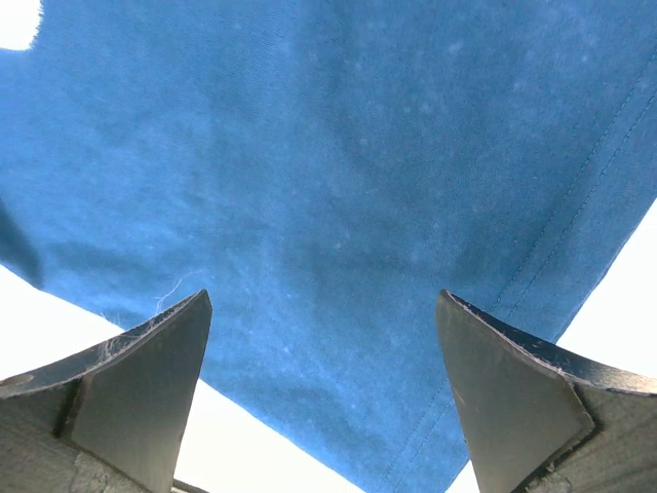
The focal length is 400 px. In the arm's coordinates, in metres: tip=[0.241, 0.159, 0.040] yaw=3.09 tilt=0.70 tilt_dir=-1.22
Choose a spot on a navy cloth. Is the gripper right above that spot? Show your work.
Navy cloth: pixel (324, 163)
Where the gripper would land: (342, 280)
Gap right in the image ≈ -0.008 m
Gap up in the image ≈ 0.051 m
Image right, in the arm's axes = (cos(yaw), sin(yaw)) = (cos(3.09), sin(3.09)) = (-0.999, 0.052)
Image up, in the arm's axes = (-sin(yaw), cos(yaw)) = (-0.052, -0.999)
Move = gap right · image right + gap up · image up = -0.008 · (-0.999, 0.052) + 0.051 · (-0.052, -0.999) = (0.005, -0.051) m
Target = tip + move = (0.241, 0.159) + (0.005, -0.051) = (0.246, 0.108) m
Distance to move = √(0.005² + (-0.051)²) = 0.051 m
Lined up (within 0.02 m)? 0.051 ≥ 0.02, so no
